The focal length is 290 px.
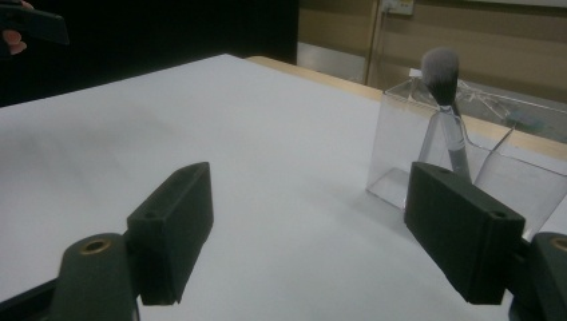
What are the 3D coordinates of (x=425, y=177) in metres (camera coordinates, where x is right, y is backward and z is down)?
(0.044, -0.089, 0.005)

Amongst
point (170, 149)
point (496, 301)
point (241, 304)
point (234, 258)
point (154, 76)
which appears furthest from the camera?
point (154, 76)

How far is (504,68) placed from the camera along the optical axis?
1.29 m

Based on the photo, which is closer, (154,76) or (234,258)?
(234,258)

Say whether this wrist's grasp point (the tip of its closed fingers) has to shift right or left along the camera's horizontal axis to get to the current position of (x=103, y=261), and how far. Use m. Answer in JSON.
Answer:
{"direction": "left", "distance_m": 0.044}

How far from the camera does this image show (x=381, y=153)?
256mm

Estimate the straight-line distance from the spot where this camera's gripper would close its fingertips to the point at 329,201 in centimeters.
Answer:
16.7

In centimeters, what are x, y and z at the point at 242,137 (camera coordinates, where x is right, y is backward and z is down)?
(-5.1, -37.1, -3.0)

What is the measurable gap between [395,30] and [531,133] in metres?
1.48

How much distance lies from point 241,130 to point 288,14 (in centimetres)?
118.2

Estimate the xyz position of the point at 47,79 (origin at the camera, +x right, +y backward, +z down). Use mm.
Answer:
(-629, -770, -216)

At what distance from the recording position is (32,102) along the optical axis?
0.47 meters

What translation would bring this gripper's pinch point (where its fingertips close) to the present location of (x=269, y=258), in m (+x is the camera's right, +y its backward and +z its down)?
(-0.019, -0.111, 0.069)

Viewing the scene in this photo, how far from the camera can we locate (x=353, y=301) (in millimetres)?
194

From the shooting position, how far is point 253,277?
21.0 centimetres

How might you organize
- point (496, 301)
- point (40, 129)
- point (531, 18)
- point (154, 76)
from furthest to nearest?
point (531, 18) > point (154, 76) > point (40, 129) > point (496, 301)

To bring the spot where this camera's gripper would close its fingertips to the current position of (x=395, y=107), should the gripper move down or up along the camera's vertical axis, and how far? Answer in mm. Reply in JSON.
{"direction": "up", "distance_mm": 48}

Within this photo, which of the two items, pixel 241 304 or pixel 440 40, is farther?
pixel 440 40

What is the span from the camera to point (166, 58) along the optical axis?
1.06 m

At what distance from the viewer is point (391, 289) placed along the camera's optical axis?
7.88 inches

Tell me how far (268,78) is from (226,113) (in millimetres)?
150

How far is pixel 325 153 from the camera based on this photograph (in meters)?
0.34

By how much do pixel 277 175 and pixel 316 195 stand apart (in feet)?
0.16

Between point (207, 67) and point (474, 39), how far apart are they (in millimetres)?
1288

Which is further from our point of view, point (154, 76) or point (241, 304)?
point (154, 76)

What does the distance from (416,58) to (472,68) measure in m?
0.26

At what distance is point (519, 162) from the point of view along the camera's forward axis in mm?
178
